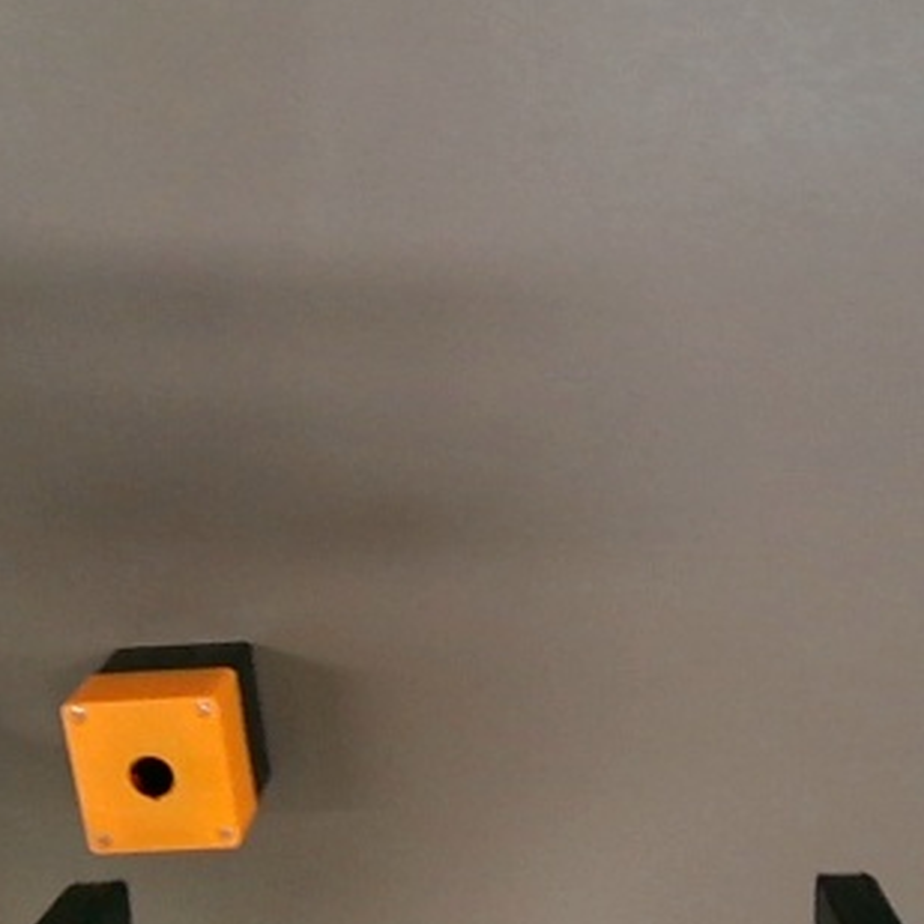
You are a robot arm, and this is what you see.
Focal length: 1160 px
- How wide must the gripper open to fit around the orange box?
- 3.4 inches
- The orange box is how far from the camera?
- 20.7 inches
